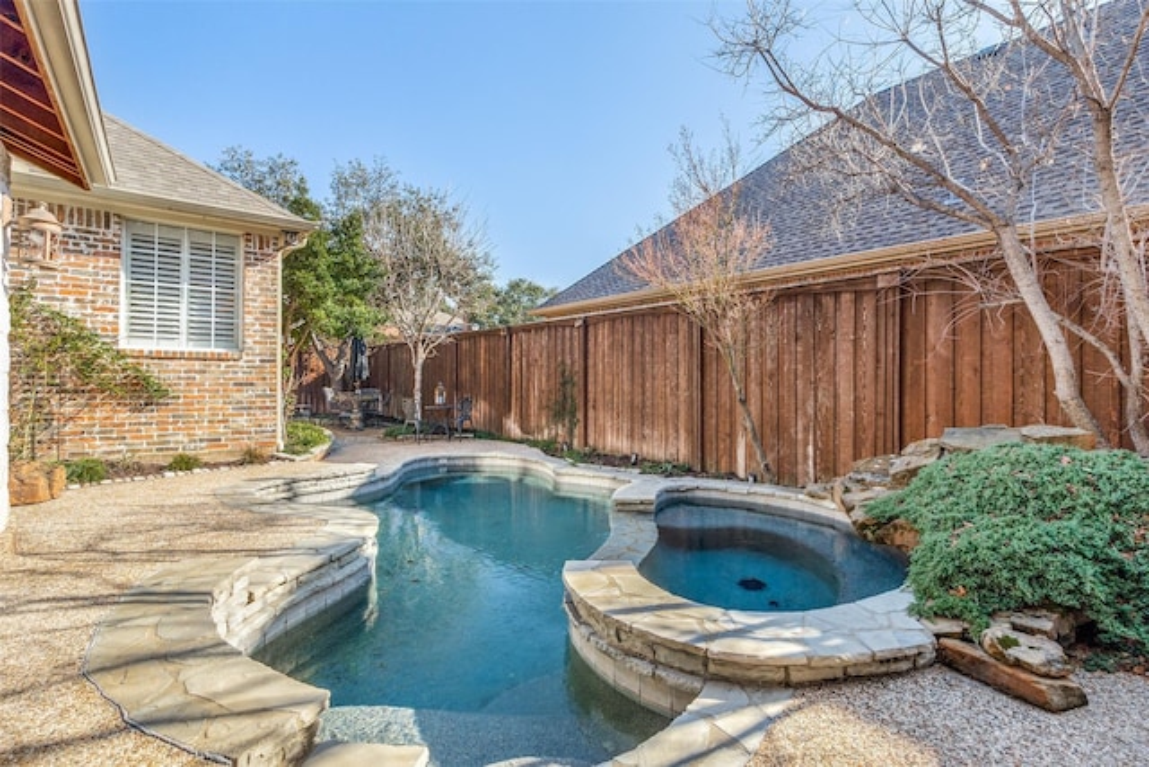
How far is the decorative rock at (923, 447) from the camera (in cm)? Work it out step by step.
Edges: (903, 448), (942, 452)
Real span ≈ 35.4 cm
Span in pixels = √((942 − 903)² + (452 − 448)²) = 39 px
Focal length ≈ 540 px
Distance from the camera = focal length × real span / span in pixels = 540 × 35.4 / 39 = 490.2 cm
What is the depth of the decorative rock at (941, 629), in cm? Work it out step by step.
Edges: (922, 624), (967, 628)
Real span ≈ 23.6 cm
Span in pixels = √((967 − 922)² + (628 − 624)²) = 45 px
Distance from the camera = focal length × real span / span in pixels = 540 × 23.6 / 45 = 283.2 cm
